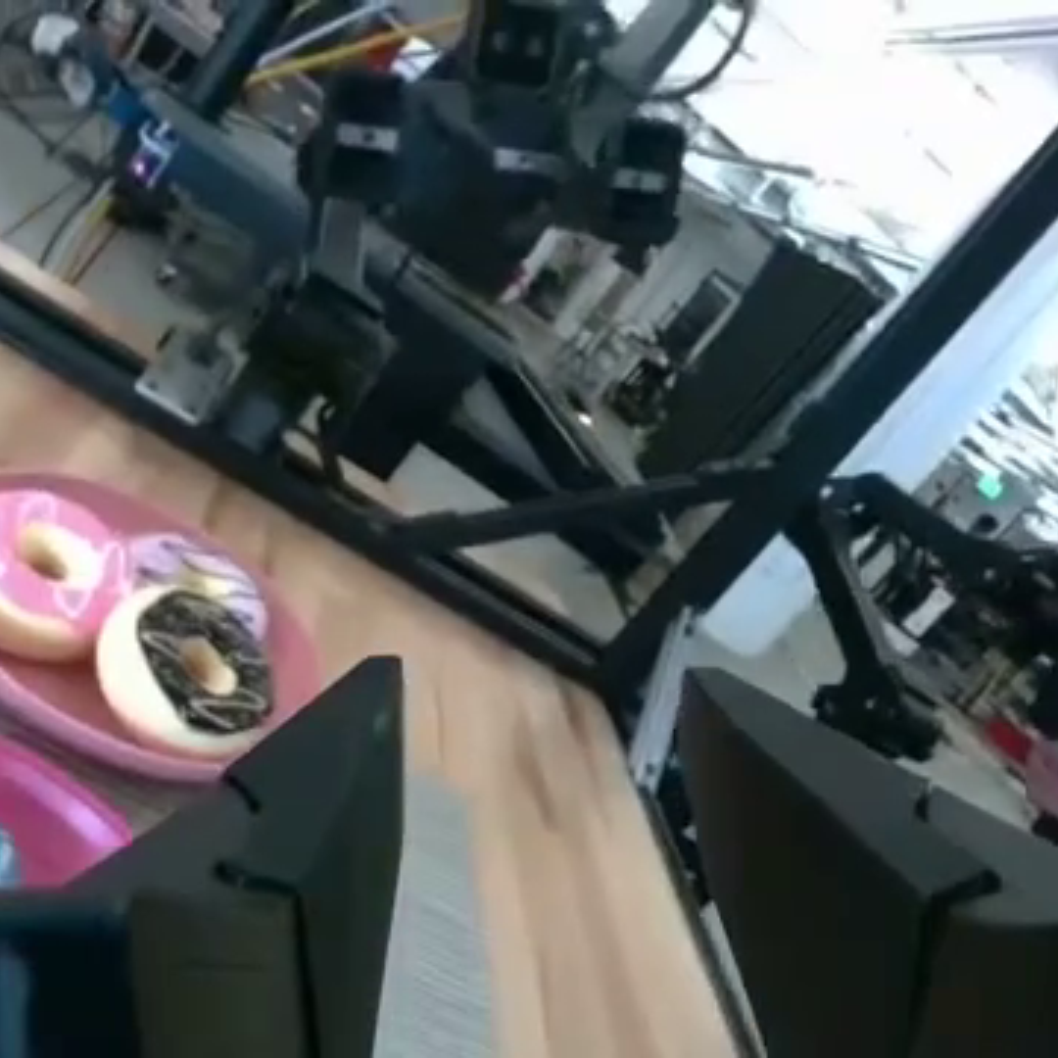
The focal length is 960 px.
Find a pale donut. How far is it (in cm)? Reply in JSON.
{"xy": [183, 674], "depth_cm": 40.0}
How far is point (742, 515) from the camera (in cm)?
75.4
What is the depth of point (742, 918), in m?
0.087
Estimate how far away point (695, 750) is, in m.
0.098
